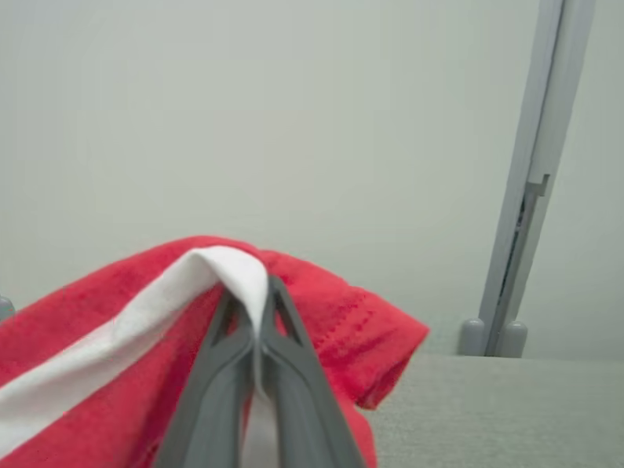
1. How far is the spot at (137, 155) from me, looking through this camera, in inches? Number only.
25
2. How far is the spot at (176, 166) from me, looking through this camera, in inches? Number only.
26
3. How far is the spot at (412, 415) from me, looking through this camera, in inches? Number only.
13
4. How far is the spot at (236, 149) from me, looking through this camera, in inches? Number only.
25
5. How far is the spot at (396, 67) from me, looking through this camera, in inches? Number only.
24
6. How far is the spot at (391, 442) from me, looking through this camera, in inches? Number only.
12
